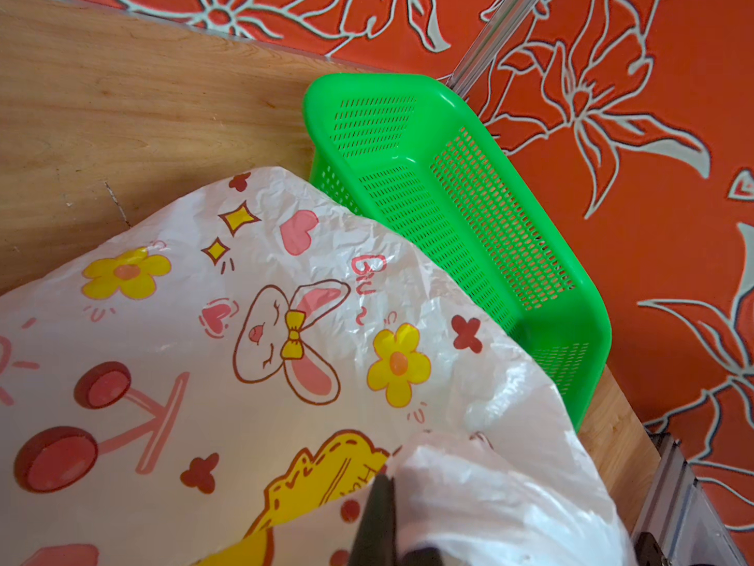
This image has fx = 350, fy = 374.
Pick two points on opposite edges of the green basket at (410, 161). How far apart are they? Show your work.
Physical size ~ 40.2 cm
Opposite edges: (319, 79), (609, 348)
Size in pixels = sqrt((609 - 319)**2 + (348 - 79)**2) = 396 px
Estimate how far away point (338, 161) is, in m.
0.285
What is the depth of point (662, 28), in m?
0.489
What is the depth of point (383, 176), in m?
0.450
